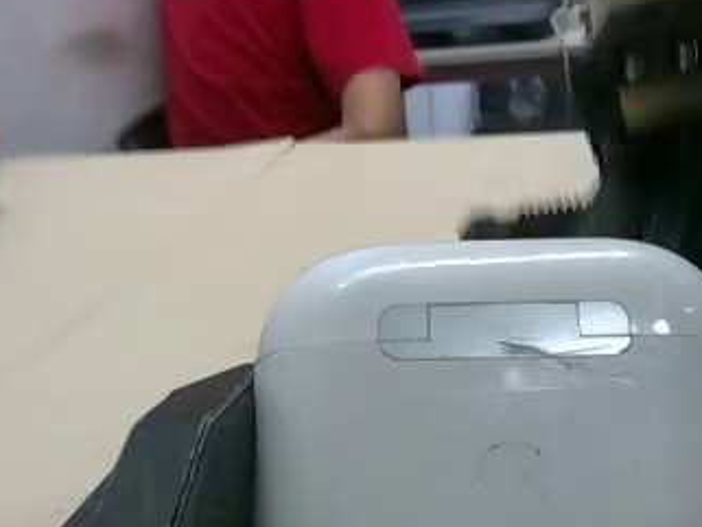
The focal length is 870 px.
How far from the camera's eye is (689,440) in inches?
3.22

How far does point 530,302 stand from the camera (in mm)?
89

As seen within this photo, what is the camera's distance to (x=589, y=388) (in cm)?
8.5

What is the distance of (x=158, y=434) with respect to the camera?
0.267 ft

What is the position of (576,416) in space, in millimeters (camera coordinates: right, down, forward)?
(22, 15, 84)

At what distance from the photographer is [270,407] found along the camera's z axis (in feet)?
0.297

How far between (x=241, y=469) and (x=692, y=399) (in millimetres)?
46

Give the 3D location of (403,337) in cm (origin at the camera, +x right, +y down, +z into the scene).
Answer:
(0.5, 0.8, 8.9)

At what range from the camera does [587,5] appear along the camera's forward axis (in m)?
0.171

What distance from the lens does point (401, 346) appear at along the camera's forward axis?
89 mm

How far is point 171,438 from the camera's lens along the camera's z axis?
8.1cm

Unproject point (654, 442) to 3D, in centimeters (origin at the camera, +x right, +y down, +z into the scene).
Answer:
(3.0, 1.8, 8.2)

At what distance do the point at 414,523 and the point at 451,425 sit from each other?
1.0cm

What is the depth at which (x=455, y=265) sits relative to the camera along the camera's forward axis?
3.66 inches
